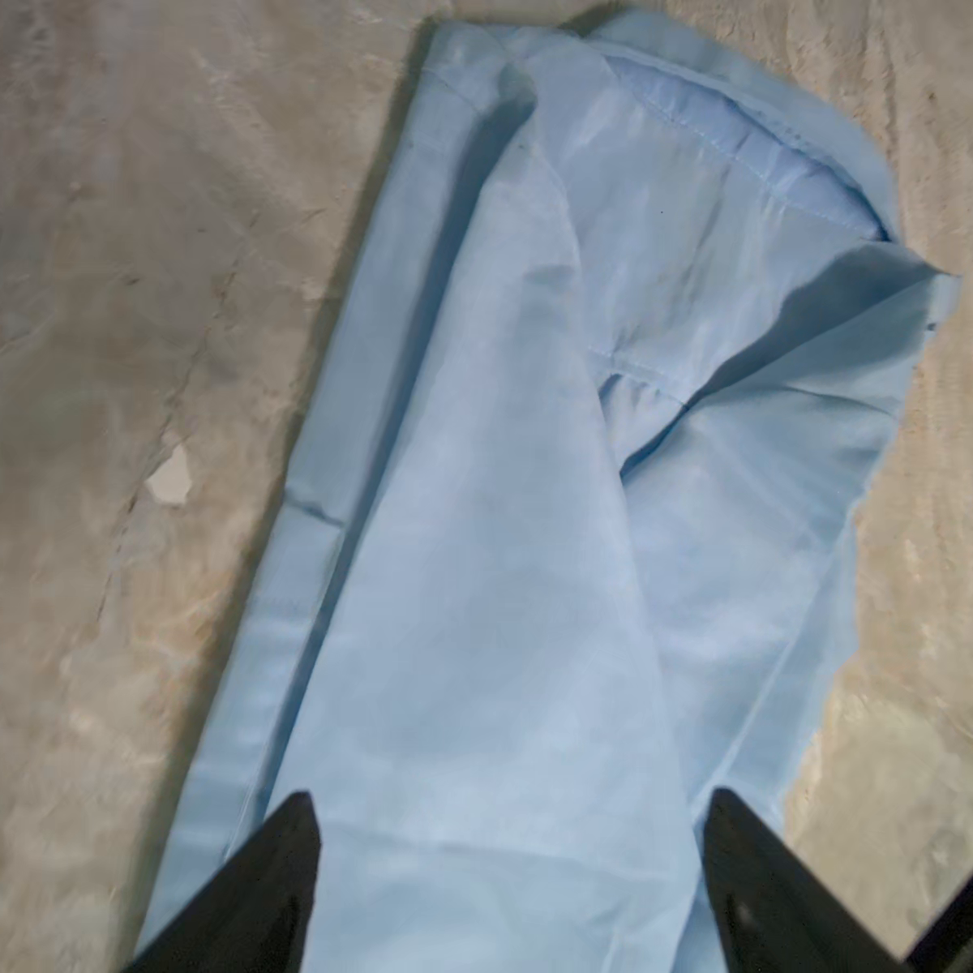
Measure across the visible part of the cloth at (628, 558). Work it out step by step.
Actual span: about 23.4 cm
Endpoints: (288, 461), (853, 623)
Span in the image = sqrt((853 - 288)^2 + (623 - 461)^2) = 588 px
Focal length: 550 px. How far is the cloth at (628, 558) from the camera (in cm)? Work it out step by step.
Distance = focal length * actual span / span in the image = 550 * 23.4 / 588 = 21.9 cm
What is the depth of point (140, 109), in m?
0.194
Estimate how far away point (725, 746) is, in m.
0.225
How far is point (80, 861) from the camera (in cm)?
20.0
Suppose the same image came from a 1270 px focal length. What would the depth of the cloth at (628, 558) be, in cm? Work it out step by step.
Distance = focal length * actual span / span in the image = 1270 * 23.4 / 588 = 50.5 cm
